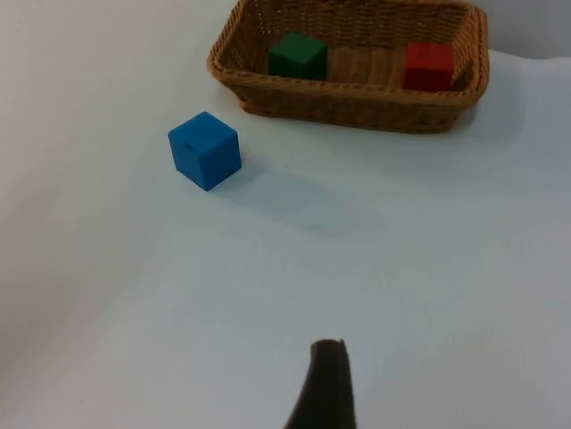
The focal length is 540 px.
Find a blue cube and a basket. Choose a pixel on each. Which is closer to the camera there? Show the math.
Blue cube: pixel (205, 147), depth ≈ 52.1 cm
Basket: pixel (368, 33), depth ≈ 68.3 cm
Depths: 52.1 < 68.3
Answer: blue cube
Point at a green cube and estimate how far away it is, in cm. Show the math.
Pixel: (298, 57)
Edges: (269, 53), (327, 58)
Span in the image = √((327 − 269)² + (58 − 53)²) = 58 px
Real span ≈ 6.5 cm
Depth = focal length × real span / span in the image = 540 × 6.5 / 58 = 60.5 cm
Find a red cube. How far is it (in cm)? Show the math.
Pixel: (429, 71)
Edges: (406, 64), (452, 69)
Span in the image = √((452 − 406)² + (69 − 64)²) = 46 px
Real span ≈ 4.7 cm
Depth = focal length × real span / span in the image = 540 × 4.7 / 46 = 55.2 cm
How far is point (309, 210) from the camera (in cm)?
53.0
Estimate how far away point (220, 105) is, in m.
0.64
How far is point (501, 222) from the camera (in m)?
0.51
